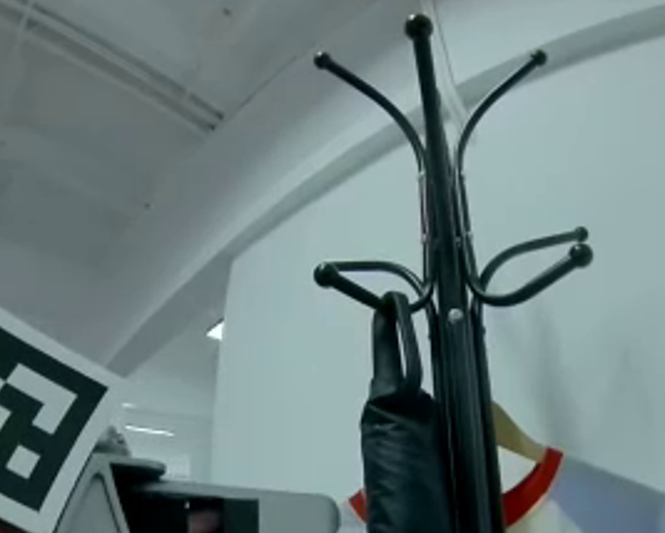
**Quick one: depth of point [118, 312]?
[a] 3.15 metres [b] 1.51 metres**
[a]

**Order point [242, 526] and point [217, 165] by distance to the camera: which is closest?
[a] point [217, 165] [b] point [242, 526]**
[b]

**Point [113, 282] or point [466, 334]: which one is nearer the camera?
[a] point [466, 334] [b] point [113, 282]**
[a]

